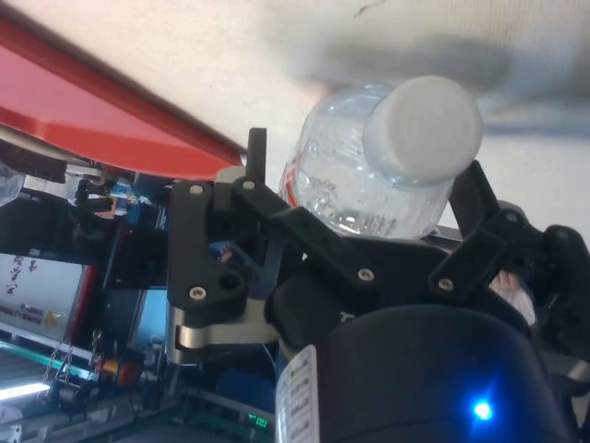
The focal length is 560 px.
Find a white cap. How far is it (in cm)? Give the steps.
Position in the image: (422, 133)
Edges: (423, 77), (423, 181)
Span in pixels = 181 - 77 = 104 px
Actual span ≈ 3.3 cm
Distance from the camera = focal length · actual span / span in pixels = 560 · 3.3 / 104 = 17.8 cm
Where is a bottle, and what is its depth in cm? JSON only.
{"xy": [382, 151], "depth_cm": 18.3}
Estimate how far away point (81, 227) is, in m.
2.369
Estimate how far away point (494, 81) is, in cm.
19.7
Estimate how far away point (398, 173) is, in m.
0.184
